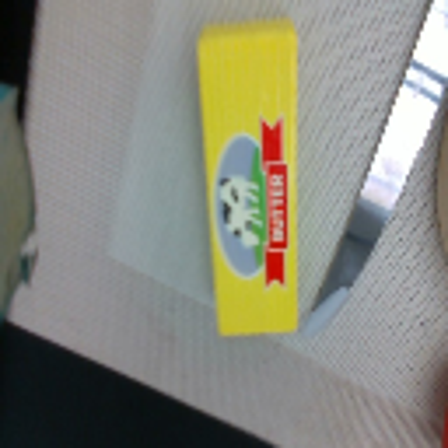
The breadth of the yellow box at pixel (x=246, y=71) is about 3.5 cm.
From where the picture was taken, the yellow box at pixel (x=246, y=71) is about 15.9 cm away.
